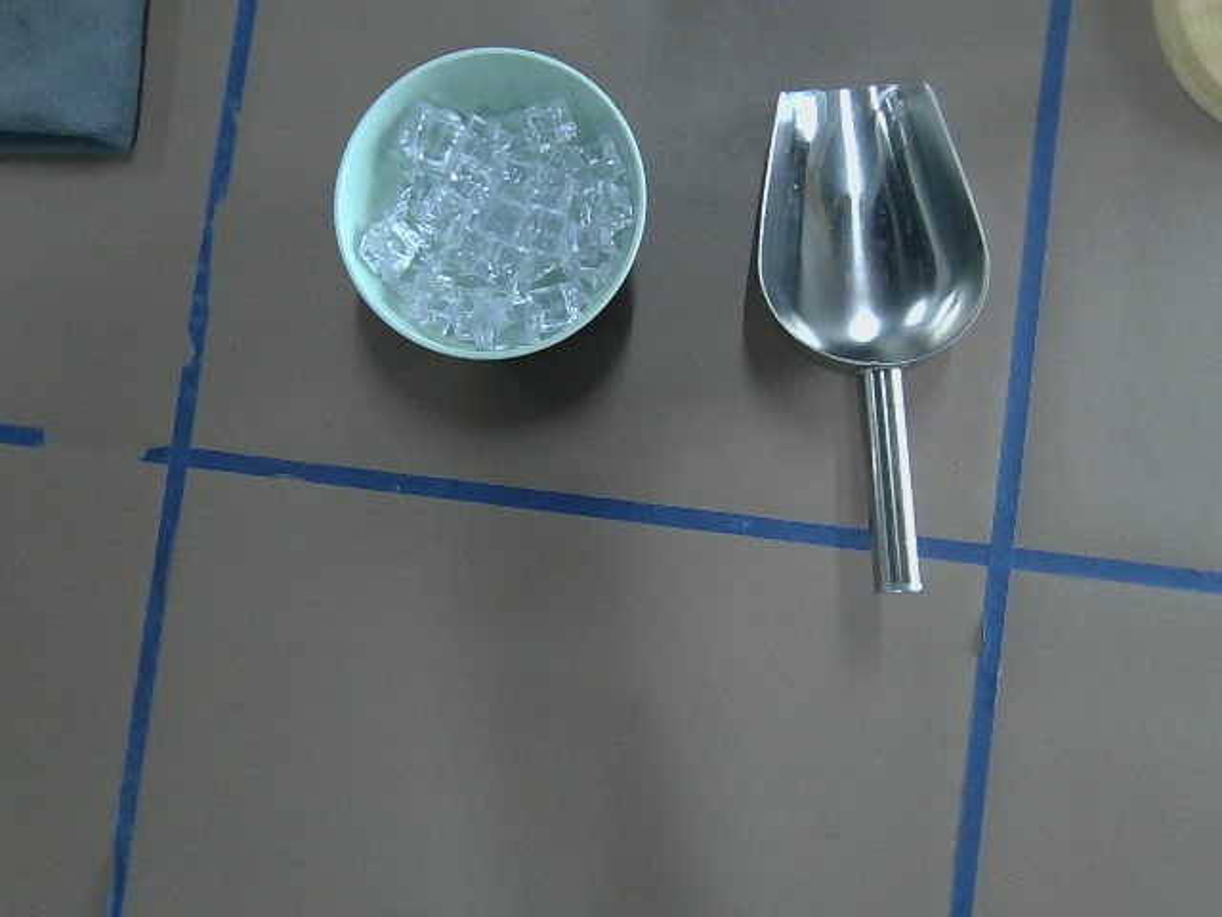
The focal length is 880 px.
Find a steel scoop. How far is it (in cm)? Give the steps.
Position in the image: (871, 239)
Endpoints: (873, 86), (873, 554)
Apparent span = 554 - 86 = 468 px
Actual span ≈ 21.9 cm
Distance from the camera = focal length × actual span / apparent span = 880 × 21.9 / 468 = 41.2 cm
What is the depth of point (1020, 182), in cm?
41.7
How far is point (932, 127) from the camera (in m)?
0.39
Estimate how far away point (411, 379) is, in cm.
43.5
